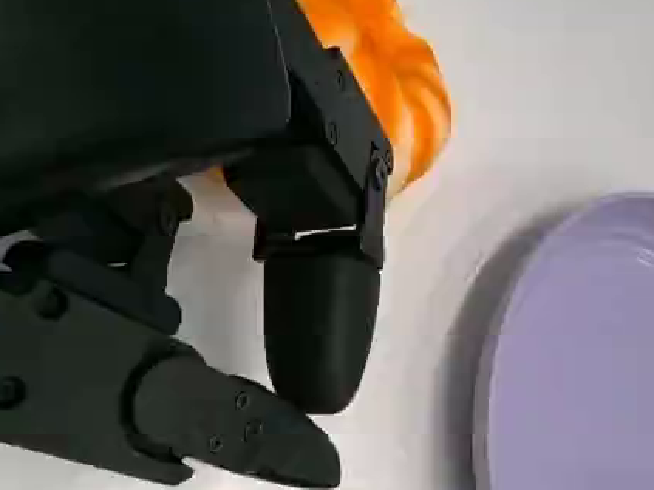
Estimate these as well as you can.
(1) Where in the image do you see a plate, and how far from the camera (in inches)? Answer "null" if you can't see it.
Solution: (631, 427), 10 inches
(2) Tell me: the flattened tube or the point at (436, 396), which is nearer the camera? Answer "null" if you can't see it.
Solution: null
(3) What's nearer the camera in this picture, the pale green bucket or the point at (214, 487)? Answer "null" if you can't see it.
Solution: null
